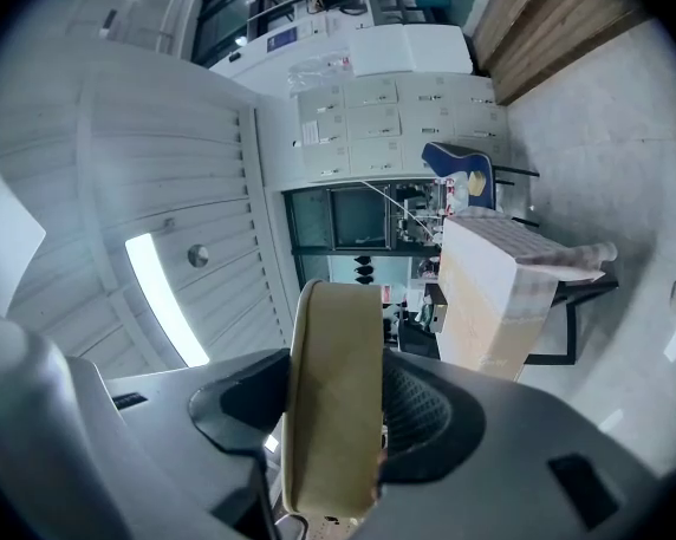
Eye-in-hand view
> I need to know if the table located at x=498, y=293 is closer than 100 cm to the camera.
yes
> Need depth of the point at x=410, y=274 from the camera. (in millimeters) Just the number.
3048
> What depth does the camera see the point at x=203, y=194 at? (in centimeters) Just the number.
197.7
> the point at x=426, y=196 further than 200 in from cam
no
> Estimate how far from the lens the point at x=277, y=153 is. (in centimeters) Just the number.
250.0
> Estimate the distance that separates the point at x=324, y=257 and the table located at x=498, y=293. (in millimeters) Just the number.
3164
